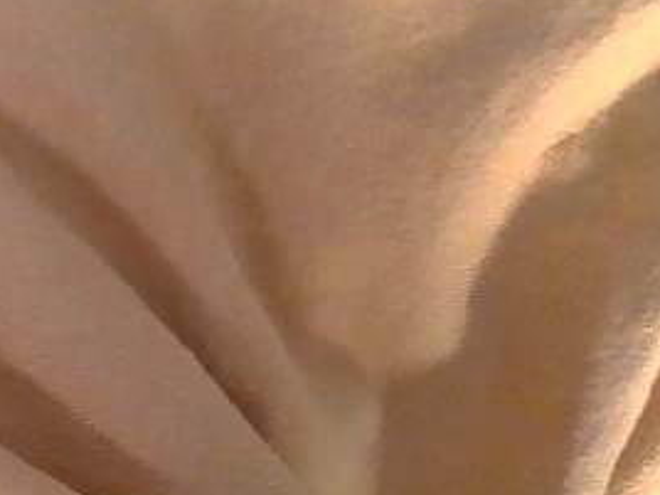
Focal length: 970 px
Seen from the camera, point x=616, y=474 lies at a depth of 14.2 centimeters.
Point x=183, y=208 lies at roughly 14.0 centimeters from the camera.
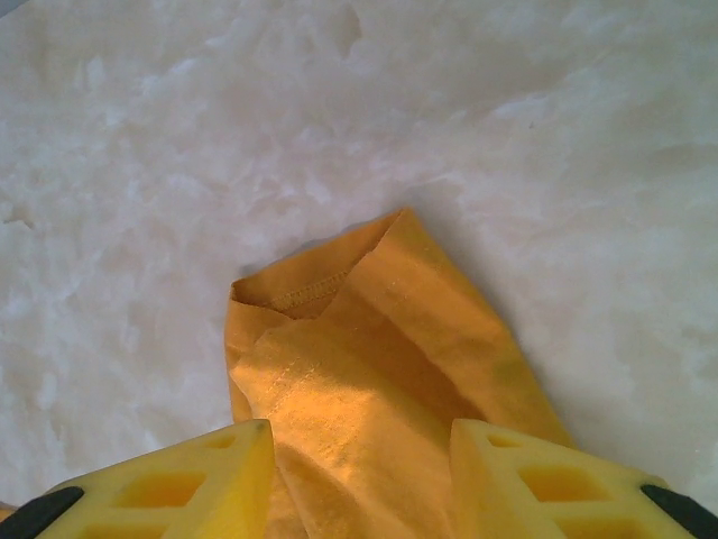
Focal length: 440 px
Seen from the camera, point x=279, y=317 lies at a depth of 18.3 centimeters.
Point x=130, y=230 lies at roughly 22.6 centimeters from the camera.
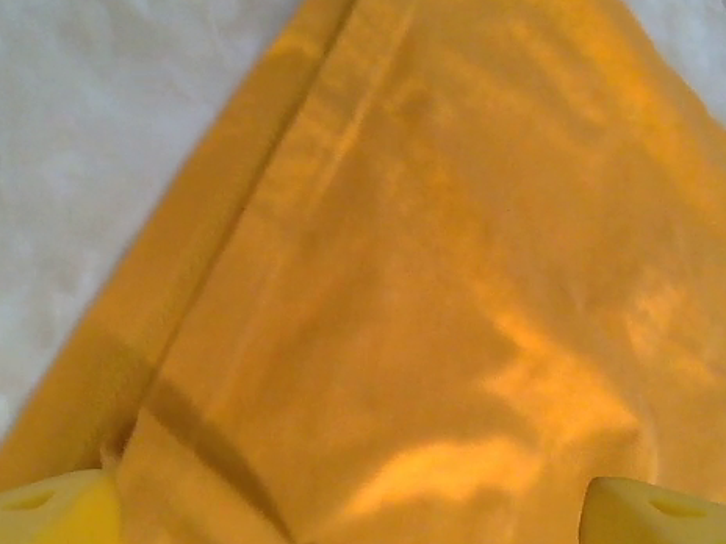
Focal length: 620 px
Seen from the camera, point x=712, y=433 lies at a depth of 29.2 centimeters.
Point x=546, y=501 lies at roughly 24.3 centimeters from the camera.
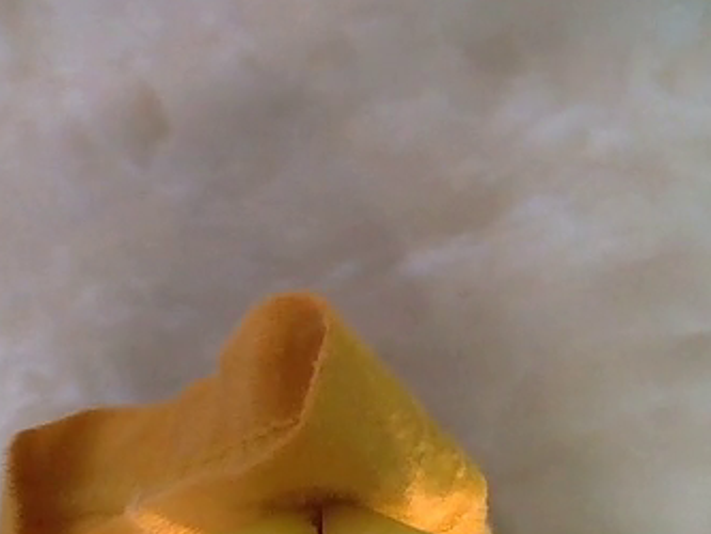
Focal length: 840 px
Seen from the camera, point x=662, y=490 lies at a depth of 15.9 centimeters.
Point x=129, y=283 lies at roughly 19.1 centimeters from the camera.
